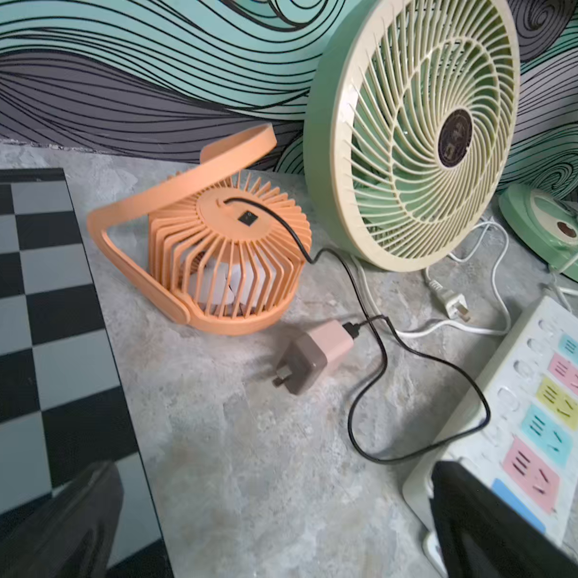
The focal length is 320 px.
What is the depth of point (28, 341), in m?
0.171
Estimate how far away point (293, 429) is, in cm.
21.8
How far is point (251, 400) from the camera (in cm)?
22.3
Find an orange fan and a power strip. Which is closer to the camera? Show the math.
Orange fan: pixel (220, 280), depth ~ 22.3 cm
Power strip: pixel (542, 378), depth ~ 27.2 cm
Comparison: 22.3 < 27.2
Closer: orange fan
